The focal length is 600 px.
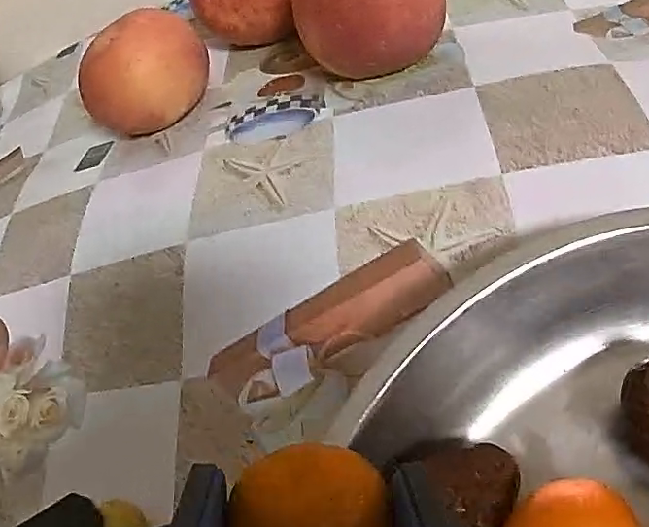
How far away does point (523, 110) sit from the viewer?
0.779ft

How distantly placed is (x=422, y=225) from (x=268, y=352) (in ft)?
0.24

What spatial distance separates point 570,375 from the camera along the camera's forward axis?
175 millimetres

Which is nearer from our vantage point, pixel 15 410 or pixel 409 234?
pixel 409 234

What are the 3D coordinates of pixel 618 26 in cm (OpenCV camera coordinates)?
(15.1, -12.5, 26.4)

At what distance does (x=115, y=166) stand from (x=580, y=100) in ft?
0.78

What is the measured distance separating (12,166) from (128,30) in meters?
0.15

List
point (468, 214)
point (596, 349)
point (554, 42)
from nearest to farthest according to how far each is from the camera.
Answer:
point (596, 349) < point (468, 214) < point (554, 42)

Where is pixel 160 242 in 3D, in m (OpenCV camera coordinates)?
(-0.073, -0.010, 0.261)

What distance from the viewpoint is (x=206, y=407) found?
21.3 centimetres

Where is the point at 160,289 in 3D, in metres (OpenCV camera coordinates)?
(-0.069, 0.010, 0.247)

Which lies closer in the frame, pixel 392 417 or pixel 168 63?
pixel 392 417

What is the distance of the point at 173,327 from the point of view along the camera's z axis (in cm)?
23.6

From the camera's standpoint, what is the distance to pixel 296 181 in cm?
25.5

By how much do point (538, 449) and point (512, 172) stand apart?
4.12 inches

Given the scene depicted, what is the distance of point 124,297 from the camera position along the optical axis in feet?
0.83

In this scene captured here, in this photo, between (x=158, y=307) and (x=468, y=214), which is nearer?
(x=468, y=214)

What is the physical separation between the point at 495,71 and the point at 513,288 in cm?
13.6

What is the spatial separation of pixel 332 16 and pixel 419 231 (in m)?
0.11

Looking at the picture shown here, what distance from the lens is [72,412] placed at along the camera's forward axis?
23.2 cm

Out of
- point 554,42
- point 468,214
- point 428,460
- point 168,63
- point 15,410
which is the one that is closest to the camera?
point 428,460

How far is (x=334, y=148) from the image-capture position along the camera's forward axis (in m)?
0.26

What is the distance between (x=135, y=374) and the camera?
231 mm
